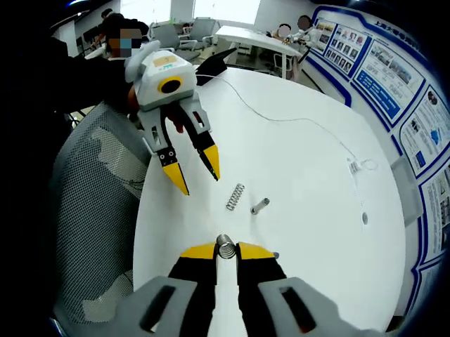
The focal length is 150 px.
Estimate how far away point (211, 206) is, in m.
0.261
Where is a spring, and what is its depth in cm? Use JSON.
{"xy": [240, 187], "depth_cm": 27.8}
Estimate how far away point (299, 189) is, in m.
0.306
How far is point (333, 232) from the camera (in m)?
0.265
